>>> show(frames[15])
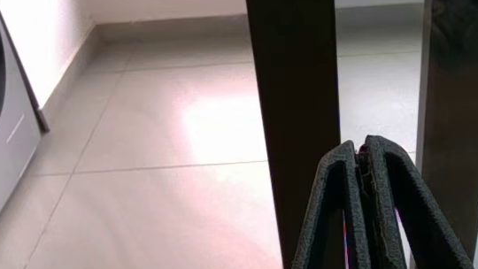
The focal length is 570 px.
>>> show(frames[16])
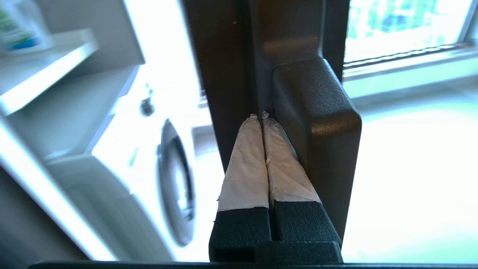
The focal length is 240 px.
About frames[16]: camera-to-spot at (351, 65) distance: 2.30 meters.
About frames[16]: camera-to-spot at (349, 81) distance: 2.21 meters.
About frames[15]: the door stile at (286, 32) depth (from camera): 0.59 meters.
